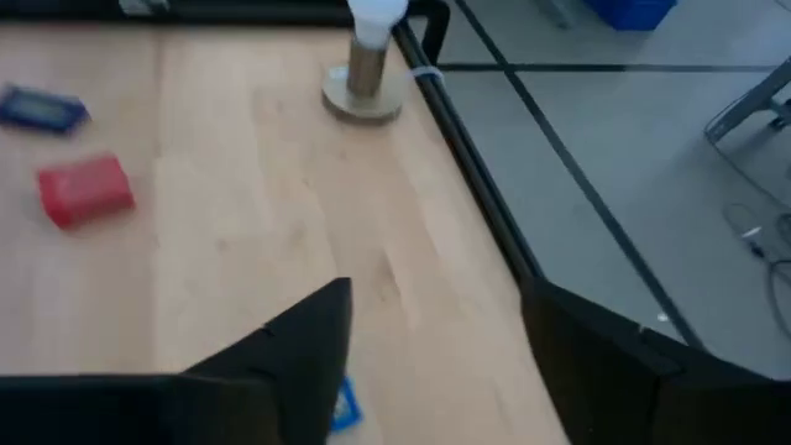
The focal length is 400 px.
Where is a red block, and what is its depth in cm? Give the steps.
Position in the image: (85, 189)
Endpoints: (77, 162), (92, 221)
Apparent span = sqrt((92 - 77)**2 + (221 - 162)**2) = 61 px
Actual span ~ 4.9 cm
Depth = focal length * actual span / apparent span = 400 * 4.9 / 61 = 32.1 cm
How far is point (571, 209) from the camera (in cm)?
165.4
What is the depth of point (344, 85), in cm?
45.7
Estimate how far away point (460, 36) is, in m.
2.248
